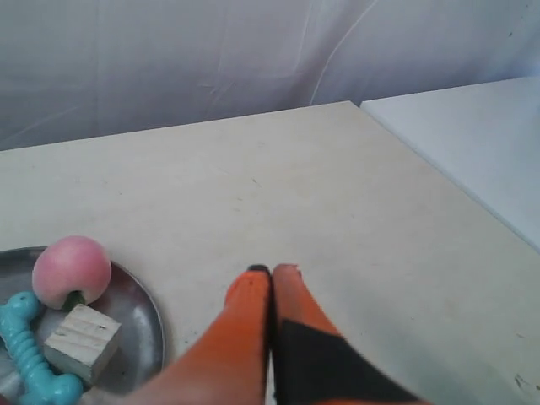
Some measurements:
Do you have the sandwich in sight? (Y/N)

N.

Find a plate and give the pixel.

(145, 311)

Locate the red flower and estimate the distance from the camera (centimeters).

Not found.

